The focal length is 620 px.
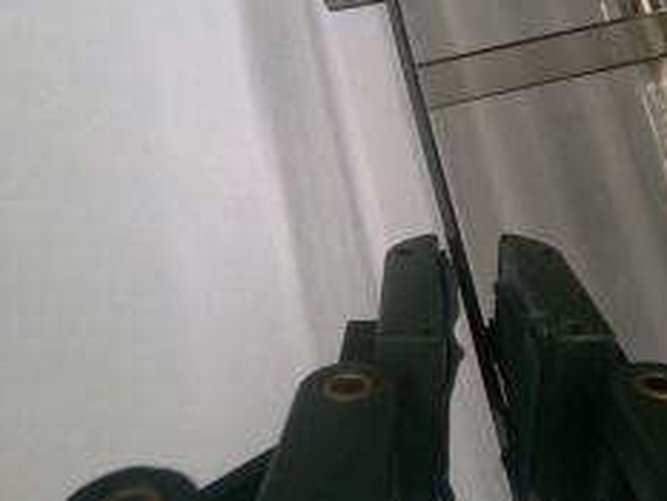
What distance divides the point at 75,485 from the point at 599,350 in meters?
0.12

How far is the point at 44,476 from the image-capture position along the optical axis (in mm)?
143

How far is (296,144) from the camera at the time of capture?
0.521 feet

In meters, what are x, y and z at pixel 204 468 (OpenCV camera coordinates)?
(-0.028, 0.048, 0.141)

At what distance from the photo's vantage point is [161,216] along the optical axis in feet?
0.51

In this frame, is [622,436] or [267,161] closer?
[622,436]

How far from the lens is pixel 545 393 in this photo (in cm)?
7.3

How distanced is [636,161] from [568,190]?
2.0cm

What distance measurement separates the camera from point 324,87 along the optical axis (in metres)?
0.16

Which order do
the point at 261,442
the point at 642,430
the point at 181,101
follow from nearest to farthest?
the point at 642,430 → the point at 261,442 → the point at 181,101

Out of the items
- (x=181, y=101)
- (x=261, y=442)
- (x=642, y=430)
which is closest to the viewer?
(x=642, y=430)

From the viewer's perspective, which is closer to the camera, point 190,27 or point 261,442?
point 261,442

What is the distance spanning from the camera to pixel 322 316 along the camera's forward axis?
0.15 meters

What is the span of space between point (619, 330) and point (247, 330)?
8.8 cm

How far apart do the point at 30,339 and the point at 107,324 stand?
0.02m

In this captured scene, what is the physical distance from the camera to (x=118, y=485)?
0.06m

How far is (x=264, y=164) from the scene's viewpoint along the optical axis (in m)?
0.16

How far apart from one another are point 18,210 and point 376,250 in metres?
0.09

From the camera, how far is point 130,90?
0.542ft

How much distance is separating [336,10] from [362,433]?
0.14 metres

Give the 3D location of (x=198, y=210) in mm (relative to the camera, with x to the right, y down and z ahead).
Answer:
(-32, -10, 156)

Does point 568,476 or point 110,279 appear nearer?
point 568,476

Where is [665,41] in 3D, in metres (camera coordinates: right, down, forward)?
(0.092, -0.058, 0.160)
